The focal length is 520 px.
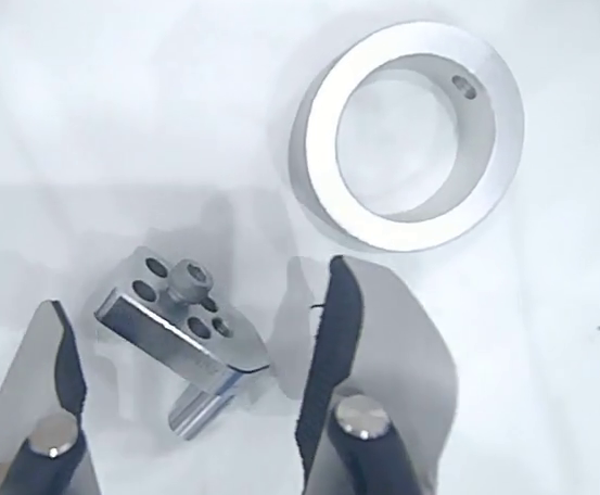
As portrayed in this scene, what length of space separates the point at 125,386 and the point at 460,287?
0.094 meters

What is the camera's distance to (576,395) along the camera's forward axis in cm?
15.7

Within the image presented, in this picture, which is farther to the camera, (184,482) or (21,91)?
(184,482)

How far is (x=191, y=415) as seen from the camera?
0.127m

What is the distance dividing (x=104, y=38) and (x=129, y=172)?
0.031m

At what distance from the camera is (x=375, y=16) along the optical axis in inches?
5.11

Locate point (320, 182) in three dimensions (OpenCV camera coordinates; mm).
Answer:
(4, -14, 119)

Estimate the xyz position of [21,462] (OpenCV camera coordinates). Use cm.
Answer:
(-4.5, 3.4, 7.4)

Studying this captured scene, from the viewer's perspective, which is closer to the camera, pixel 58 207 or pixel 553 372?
pixel 58 207

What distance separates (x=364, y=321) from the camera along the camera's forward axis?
3.99 inches

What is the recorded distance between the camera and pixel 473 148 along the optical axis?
13.1cm

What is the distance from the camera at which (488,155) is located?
0.125 meters

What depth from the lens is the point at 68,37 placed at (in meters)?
0.118

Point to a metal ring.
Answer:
(416,134)

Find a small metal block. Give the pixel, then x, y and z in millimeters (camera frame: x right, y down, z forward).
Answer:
[180,333], at (-26, 19, 109)

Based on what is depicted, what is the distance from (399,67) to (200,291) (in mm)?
70

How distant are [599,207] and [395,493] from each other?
107 millimetres

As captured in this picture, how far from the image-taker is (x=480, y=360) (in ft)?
0.490
